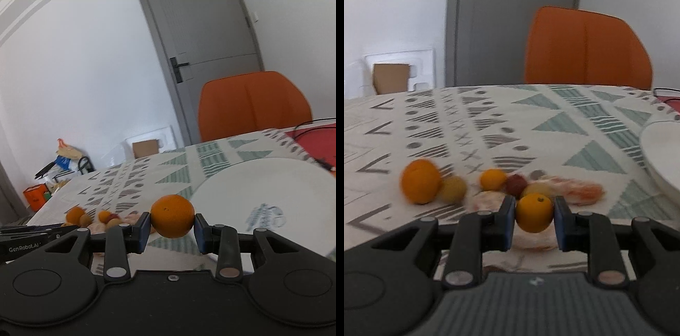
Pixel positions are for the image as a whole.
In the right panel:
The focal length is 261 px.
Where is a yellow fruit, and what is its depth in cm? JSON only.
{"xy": [452, 190], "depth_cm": 22.1}
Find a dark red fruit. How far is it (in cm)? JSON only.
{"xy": [516, 184], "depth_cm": 24.4}
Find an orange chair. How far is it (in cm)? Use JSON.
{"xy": [587, 46], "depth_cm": 80.8}
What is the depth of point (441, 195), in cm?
22.3
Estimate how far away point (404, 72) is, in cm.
141.1
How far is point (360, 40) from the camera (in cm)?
123.0
